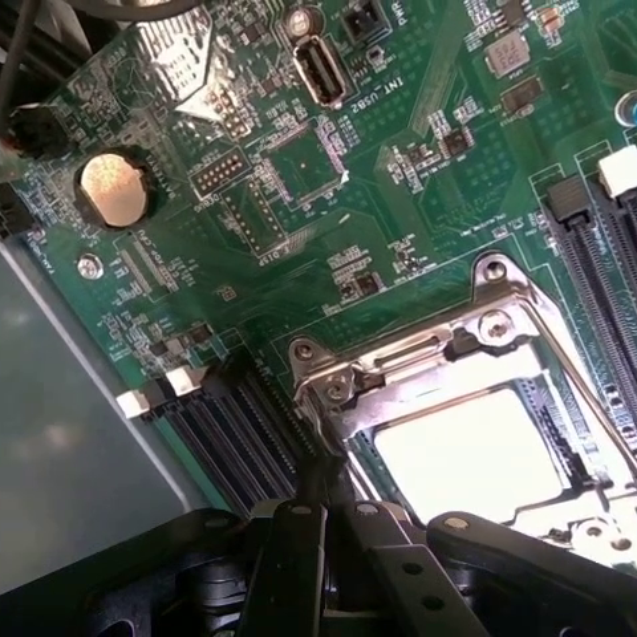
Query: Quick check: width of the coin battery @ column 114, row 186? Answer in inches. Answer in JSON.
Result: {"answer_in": 0.8}
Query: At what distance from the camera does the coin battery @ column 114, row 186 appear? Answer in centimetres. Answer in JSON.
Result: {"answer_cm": 14.1}
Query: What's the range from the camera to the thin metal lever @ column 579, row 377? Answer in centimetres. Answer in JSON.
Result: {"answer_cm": 11.9}
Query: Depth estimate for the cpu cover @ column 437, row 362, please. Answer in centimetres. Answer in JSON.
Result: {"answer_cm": 13.7}
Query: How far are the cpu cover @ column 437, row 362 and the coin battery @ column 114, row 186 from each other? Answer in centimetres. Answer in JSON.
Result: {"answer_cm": 9.8}
